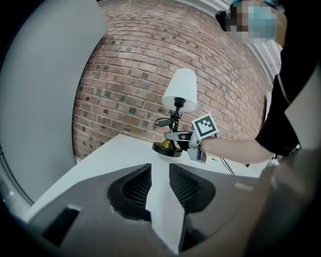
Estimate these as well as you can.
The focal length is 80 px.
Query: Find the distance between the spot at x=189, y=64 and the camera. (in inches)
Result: 16.6
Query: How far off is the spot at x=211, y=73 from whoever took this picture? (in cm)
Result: 44.3
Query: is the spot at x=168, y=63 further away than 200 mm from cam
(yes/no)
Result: Yes.
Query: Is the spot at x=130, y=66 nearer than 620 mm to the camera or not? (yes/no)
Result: Yes.
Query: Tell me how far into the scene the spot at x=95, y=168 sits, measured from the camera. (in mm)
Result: 171
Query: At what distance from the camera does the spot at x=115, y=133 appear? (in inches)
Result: 18.5
